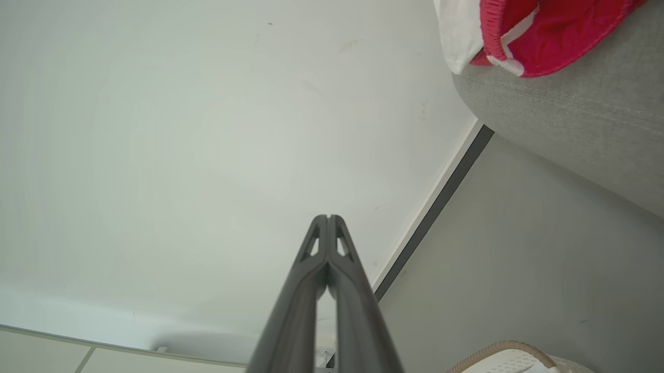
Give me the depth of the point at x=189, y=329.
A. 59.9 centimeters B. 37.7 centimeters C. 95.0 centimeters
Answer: C. 95.0 centimeters
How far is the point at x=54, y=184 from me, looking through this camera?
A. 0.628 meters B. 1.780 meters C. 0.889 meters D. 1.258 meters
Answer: A. 0.628 meters
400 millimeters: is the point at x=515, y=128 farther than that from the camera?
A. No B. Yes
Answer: A. No
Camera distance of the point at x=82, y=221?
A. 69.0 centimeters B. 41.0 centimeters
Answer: A. 69.0 centimeters
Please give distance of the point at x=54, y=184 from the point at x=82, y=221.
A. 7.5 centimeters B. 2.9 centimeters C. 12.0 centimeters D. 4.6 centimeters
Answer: C. 12.0 centimeters
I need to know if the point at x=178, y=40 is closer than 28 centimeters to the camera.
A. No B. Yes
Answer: A. No
